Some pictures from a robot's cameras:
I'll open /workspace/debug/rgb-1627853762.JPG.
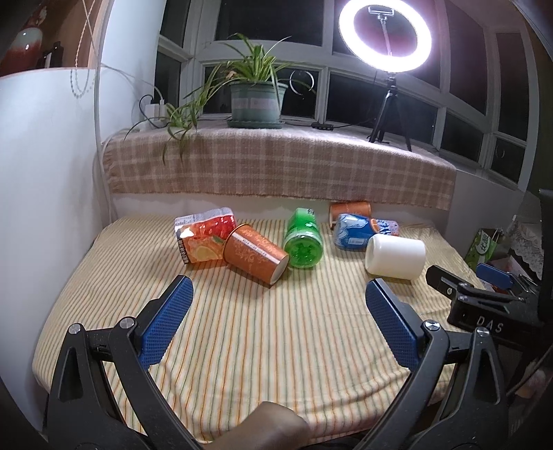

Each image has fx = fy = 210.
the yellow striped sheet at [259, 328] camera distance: 24.1 centimeters
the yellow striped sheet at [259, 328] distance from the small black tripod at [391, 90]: 59.9 centimeters
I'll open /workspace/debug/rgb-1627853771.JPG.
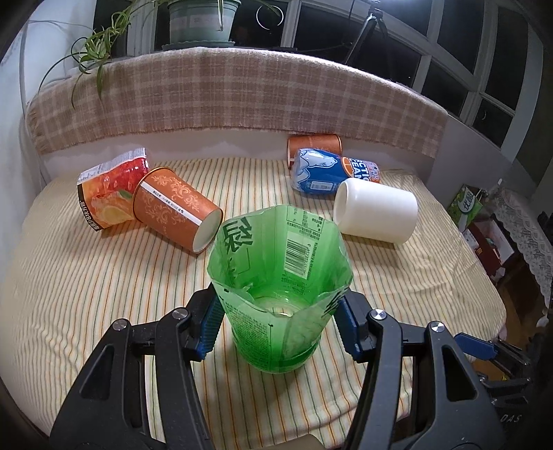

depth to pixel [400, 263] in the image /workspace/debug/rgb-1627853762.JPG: 29.8 centimeters
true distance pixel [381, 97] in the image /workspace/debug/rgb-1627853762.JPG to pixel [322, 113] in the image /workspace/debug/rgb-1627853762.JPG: 41.3 centimeters
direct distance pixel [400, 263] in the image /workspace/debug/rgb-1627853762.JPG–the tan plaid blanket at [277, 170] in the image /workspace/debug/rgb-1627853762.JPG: 29.1 centimeters
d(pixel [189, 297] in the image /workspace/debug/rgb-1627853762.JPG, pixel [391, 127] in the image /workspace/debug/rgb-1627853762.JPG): 143.8 centimeters
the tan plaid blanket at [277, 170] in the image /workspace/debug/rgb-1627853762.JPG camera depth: 42.5 centimeters
